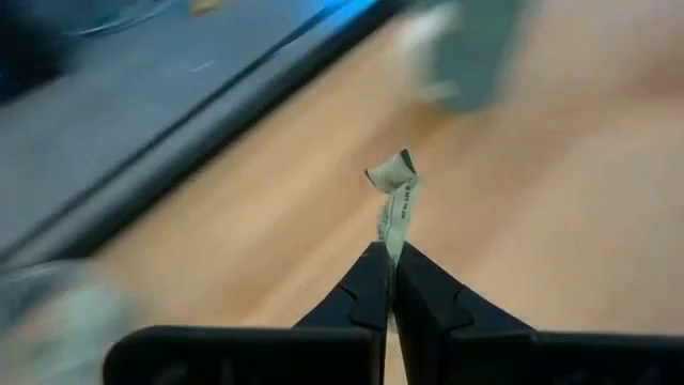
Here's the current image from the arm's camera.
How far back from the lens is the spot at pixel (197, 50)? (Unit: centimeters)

180.0 centimeters.

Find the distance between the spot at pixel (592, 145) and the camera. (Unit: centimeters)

27.5 centimeters.

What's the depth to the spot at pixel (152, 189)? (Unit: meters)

0.312 meters.

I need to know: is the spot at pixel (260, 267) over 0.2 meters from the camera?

Yes.

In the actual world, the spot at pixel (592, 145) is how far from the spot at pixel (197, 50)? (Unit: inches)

76.7 inches.

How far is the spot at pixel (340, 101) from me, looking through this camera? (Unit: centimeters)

34.9 centimeters.

